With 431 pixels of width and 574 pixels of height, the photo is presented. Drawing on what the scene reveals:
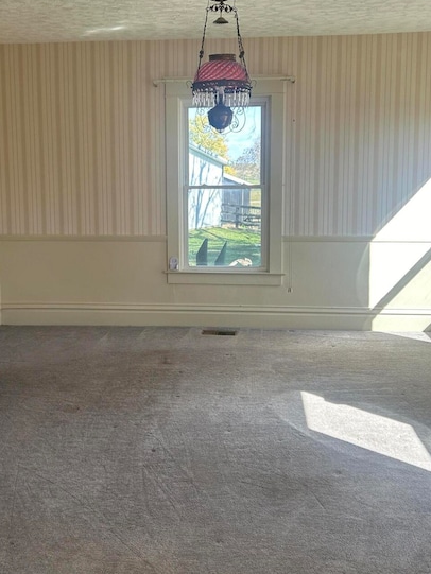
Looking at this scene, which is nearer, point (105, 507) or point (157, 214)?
point (105, 507)

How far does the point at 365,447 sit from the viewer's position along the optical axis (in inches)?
141

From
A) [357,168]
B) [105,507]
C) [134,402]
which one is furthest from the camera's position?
[357,168]

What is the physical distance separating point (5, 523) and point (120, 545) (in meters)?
0.55

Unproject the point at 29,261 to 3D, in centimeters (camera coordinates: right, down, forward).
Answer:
(-186, -25, 620)

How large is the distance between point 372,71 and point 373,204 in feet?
3.95

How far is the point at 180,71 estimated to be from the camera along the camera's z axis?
5.81 metres

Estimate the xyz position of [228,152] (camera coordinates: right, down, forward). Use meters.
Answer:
(0.13, -1.29, 6.00)

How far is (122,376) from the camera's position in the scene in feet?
15.5

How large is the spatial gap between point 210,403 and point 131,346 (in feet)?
4.93

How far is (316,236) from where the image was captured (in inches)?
237

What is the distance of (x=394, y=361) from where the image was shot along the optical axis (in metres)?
5.14

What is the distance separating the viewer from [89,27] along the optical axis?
5147mm

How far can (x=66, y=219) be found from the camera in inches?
241

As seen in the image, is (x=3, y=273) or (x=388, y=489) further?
(x=3, y=273)

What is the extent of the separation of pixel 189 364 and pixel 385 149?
2715 millimetres

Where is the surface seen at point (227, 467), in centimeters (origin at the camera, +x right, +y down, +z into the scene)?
(6, 93, 333)

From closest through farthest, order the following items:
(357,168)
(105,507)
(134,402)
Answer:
(105,507) → (134,402) → (357,168)

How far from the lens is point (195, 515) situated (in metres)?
2.86

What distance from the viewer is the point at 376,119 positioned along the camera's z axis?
5.81 meters

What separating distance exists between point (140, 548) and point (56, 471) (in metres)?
0.82

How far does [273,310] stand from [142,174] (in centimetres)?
181
